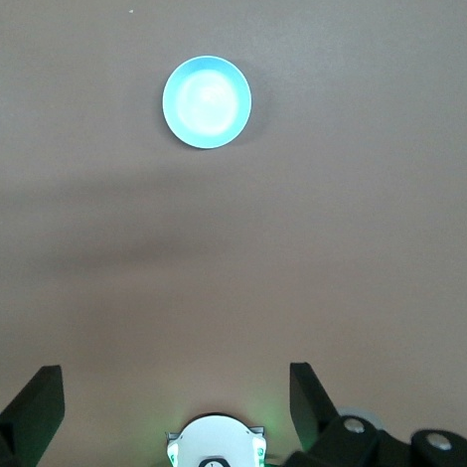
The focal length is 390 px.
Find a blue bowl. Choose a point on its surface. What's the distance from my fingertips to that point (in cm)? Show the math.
Where the fingertips would meet: at (176, 370), depth ~ 16.4 cm
Blue bowl: at (207, 101), depth ~ 55.0 cm
Ahead = object depth - fingertip depth = 55.0 - 16.4 = 38.6 cm
Right of the fingertips ~ 1.8 cm
Down from the fingertips ~ -24.3 cm
Straight-line distance = sqrt(ahead**2 + right**2 + down**2) = sqrt(38.6**2 + 1.8**2 + (-24.3)**2) = 45.6 cm
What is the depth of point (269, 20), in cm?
52.4
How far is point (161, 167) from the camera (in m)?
0.58
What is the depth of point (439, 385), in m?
0.68
